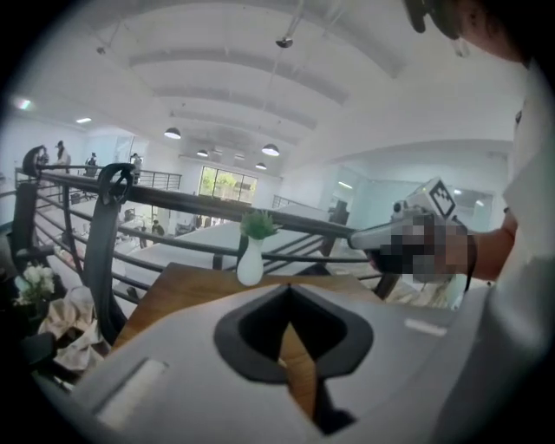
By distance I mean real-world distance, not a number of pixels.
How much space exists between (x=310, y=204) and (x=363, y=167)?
6.832ft

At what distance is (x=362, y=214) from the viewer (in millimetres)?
3997

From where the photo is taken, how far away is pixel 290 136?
4764mm

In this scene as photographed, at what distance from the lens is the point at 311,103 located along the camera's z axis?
284.7 cm

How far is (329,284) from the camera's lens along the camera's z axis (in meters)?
0.63

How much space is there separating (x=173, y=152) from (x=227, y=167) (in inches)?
115.94

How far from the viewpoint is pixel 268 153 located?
12.497ft

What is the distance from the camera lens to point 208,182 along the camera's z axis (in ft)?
19.25

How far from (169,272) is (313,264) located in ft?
8.21

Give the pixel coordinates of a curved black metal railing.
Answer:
(102,259)

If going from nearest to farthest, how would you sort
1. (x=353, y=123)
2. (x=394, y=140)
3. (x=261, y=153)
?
(x=394, y=140) < (x=353, y=123) < (x=261, y=153)

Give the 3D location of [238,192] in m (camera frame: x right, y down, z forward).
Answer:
(-2.330, -1.338, 6.287)

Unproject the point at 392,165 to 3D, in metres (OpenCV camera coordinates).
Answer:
(3.045, -1.552, 2.962)

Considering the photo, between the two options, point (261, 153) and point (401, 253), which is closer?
point (401, 253)

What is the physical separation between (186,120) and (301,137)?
4.77 meters

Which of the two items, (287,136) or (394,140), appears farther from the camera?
(287,136)

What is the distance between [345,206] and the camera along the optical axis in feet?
8.04

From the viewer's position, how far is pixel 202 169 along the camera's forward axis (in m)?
5.65
